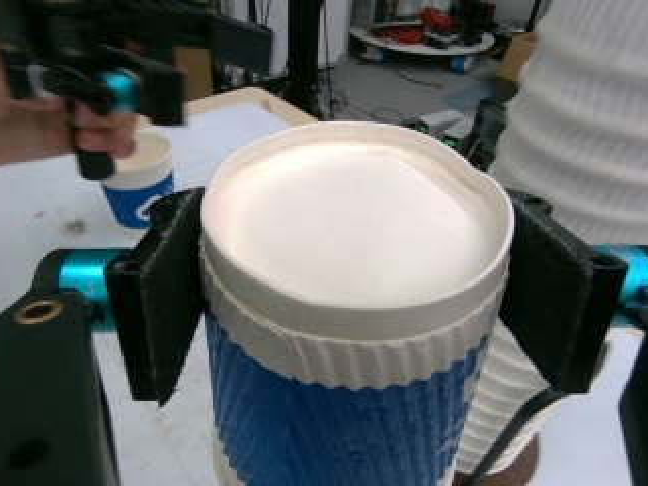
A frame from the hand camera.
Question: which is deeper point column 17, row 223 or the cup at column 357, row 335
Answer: Point column 17, row 223.

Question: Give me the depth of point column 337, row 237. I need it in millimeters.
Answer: 84 millimeters.

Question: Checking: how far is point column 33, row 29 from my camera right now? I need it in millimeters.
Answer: 183 millimeters.

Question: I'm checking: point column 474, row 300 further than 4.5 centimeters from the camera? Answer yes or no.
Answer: Yes.

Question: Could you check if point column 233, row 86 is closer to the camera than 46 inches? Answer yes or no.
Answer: No.

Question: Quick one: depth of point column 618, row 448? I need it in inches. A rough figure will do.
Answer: 13 inches.

